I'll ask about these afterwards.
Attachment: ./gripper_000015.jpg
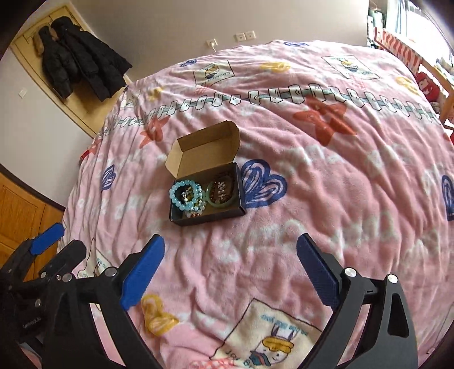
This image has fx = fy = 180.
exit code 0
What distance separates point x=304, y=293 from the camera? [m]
0.231 metres

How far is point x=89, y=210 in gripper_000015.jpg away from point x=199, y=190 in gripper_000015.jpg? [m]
0.495 metres

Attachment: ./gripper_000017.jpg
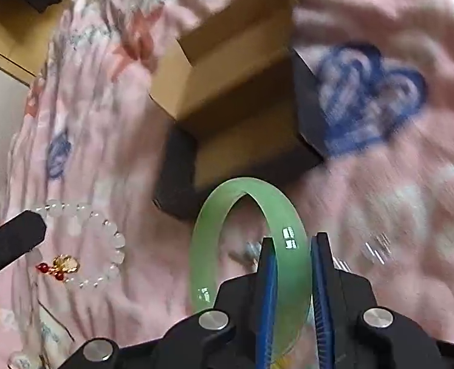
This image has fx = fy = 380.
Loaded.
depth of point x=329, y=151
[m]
0.275 metres

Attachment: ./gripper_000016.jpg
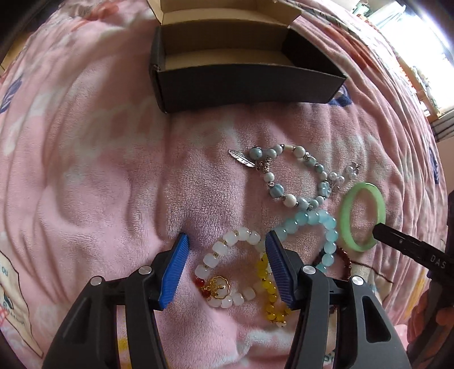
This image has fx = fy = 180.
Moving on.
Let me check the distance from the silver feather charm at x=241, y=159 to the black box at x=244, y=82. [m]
0.055 metres

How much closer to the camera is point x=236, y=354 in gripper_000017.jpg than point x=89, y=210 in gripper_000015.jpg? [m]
0.431 metres

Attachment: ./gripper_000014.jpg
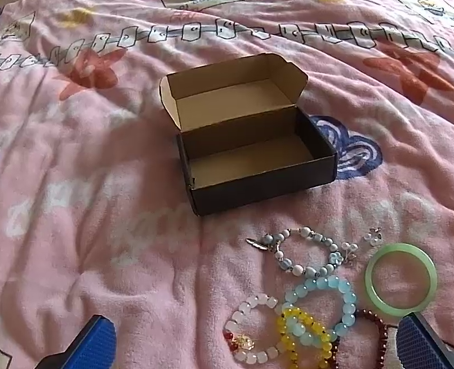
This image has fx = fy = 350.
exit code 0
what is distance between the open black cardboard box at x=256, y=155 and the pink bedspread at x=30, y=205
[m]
0.282 metres

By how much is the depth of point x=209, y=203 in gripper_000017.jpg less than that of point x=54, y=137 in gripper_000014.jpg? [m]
0.280 metres

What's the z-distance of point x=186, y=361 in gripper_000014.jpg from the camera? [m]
0.258 metres

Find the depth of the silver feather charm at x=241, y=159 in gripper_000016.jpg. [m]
0.124 metres

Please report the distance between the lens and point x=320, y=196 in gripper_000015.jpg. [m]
0.285 metres

